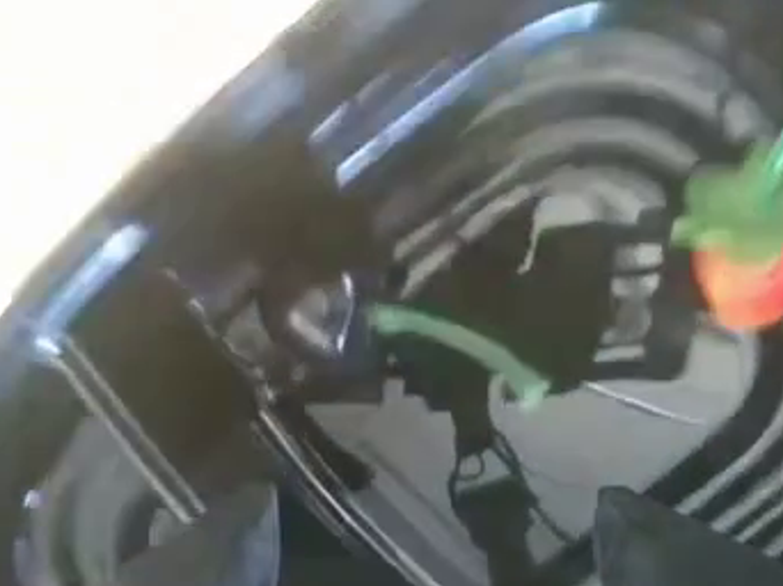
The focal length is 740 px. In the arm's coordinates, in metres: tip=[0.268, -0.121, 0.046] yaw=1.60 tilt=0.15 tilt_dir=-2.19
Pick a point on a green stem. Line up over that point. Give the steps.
Green stem: at (394, 319)
Spot straight below the gripper: (451, 427)
Offset right in the image: about -0.012 m
Offset up in the image: about 0.023 m
Image right, in the arm's axes = (cos(yaw), sin(yaw)) = (cos(1.60), sin(1.60)) = (-0.029, 1.000)
Image up, in the arm's axes = (-sin(yaw), cos(yaw)) = (-1.000, -0.029)
Move = offset right * image right + offset up * image up = -0.012 * (-0.029, 1.000) + 0.023 * (-1.000, -0.029) = (-0.023, -0.013) m
Target = tip + move = (0.268, -0.121) + (-0.023, -0.013) = (0.245, -0.134) m
Length of the move = sqrt((-0.023)^2 + (-0.013)^2) = 0.026 m
Lined up to begin with (within 0.02 m)? 0.026 >= 0.02, so no
